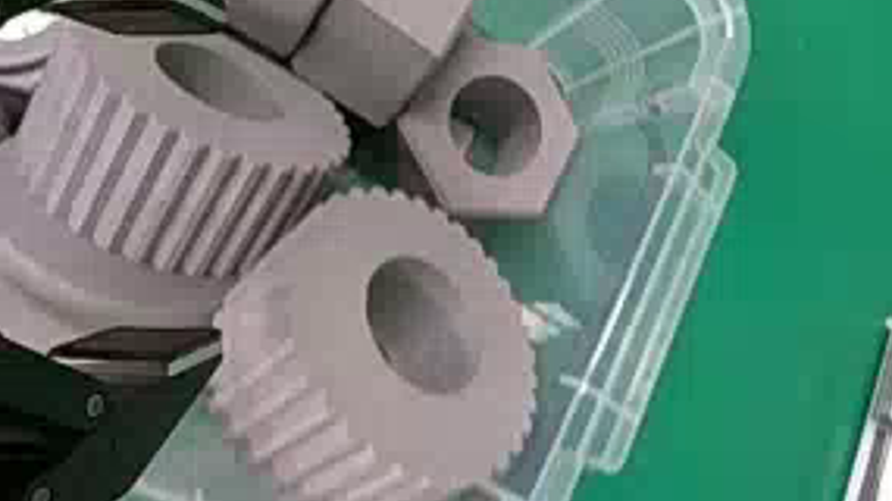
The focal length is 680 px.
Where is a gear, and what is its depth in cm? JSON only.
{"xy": [374, 399], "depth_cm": 19.8}
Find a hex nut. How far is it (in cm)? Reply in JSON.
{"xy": [492, 92], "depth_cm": 35.2}
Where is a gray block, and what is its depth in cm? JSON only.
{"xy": [374, 51], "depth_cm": 27.7}
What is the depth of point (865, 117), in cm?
54.1
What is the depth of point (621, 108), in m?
0.333
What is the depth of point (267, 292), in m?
0.204
